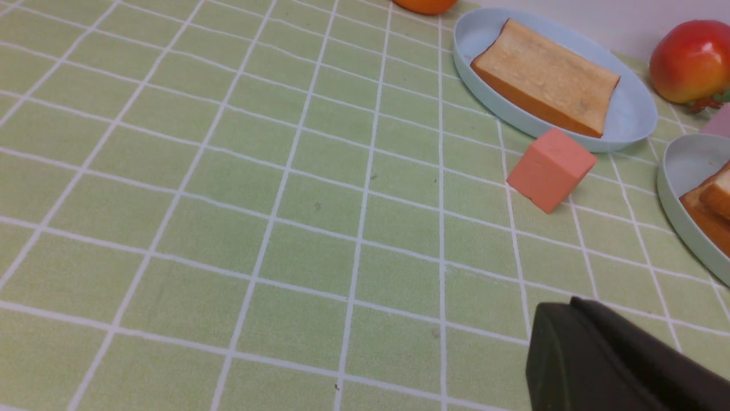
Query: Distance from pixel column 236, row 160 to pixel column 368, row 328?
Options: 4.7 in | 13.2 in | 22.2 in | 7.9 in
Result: 4.7 in
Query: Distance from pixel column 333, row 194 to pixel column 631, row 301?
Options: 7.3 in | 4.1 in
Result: 7.3 in
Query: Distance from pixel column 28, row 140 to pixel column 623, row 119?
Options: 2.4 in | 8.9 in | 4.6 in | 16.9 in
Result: 16.9 in
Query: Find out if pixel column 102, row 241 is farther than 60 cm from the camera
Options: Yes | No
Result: No
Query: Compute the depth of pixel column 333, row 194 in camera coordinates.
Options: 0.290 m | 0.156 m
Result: 0.290 m
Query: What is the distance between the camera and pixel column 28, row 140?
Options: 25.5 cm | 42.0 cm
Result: 25.5 cm
